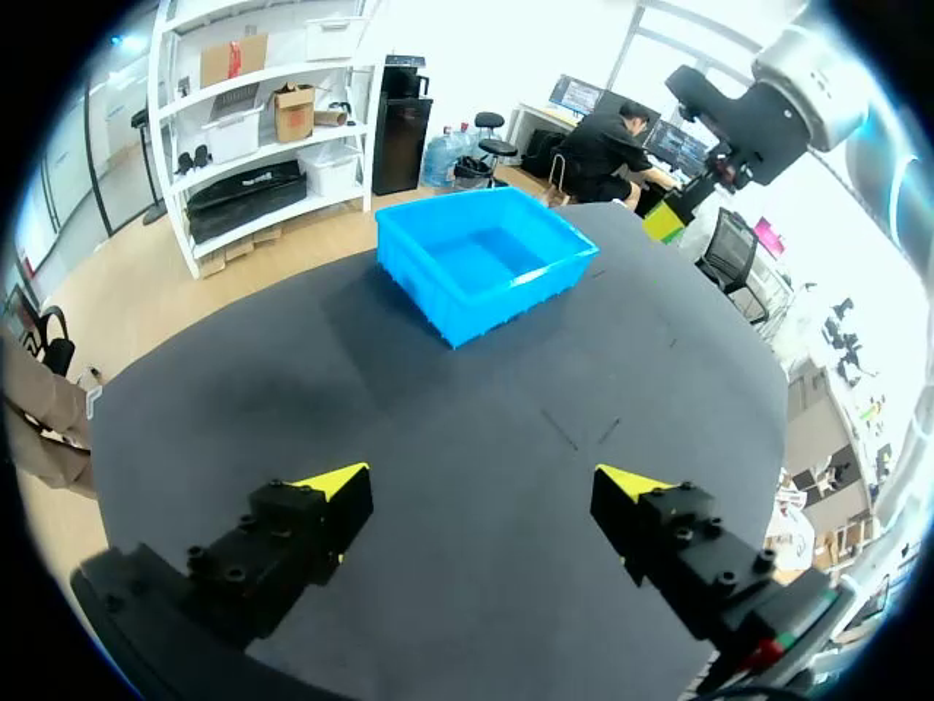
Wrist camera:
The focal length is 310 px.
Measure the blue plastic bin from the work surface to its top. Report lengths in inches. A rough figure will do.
Around 3in.

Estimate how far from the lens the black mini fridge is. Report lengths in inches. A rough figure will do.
Around 54in.

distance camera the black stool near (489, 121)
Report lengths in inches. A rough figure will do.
Around 70in.

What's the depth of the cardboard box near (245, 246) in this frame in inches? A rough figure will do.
Around 47in.

